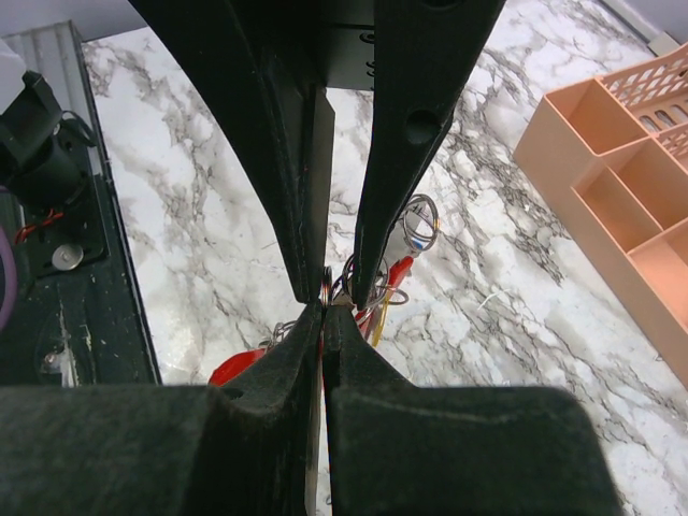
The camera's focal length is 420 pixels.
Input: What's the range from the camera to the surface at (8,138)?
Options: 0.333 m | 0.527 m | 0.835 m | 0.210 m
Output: 0.333 m
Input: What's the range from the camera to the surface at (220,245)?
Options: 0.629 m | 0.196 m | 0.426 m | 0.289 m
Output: 0.426 m
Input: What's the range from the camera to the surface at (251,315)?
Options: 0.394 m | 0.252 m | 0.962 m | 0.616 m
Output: 0.394 m
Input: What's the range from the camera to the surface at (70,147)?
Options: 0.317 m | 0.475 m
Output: 0.475 m
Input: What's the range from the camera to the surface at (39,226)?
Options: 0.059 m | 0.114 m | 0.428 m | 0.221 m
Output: 0.428 m
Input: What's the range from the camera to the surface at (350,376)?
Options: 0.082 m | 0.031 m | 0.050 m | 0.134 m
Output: 0.082 m
